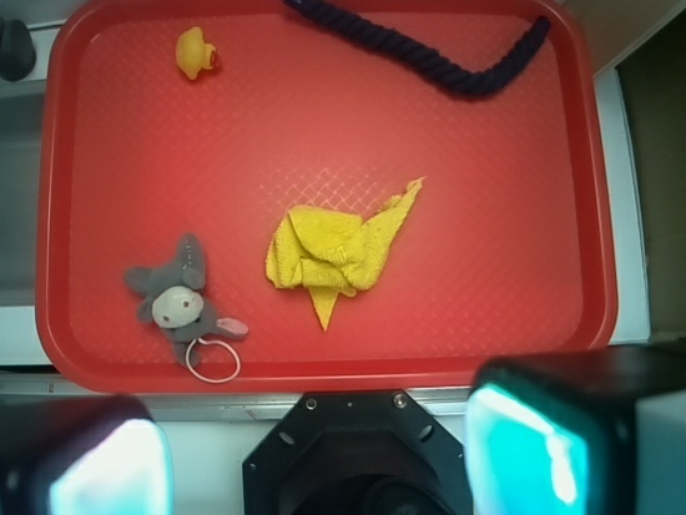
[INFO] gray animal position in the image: x=176, y=299
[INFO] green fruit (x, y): can't see any green fruit
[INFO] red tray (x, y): x=529, y=329
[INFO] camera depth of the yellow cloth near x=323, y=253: 28.4 cm
